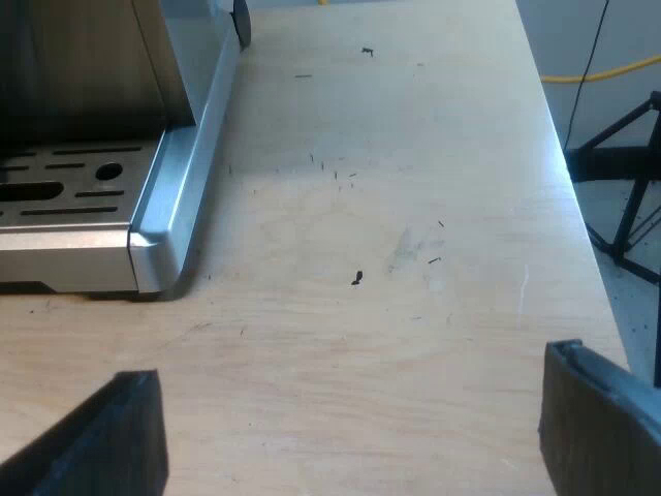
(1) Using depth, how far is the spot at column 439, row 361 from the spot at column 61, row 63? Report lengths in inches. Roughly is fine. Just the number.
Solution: 13
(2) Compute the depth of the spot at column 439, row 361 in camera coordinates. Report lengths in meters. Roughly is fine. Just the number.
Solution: 0.39
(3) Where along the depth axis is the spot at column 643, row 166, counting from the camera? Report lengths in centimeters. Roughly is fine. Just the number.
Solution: 128
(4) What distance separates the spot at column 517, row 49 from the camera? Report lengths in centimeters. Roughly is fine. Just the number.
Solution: 61
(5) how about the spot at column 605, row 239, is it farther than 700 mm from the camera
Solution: yes
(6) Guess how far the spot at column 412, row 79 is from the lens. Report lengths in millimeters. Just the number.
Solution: 593
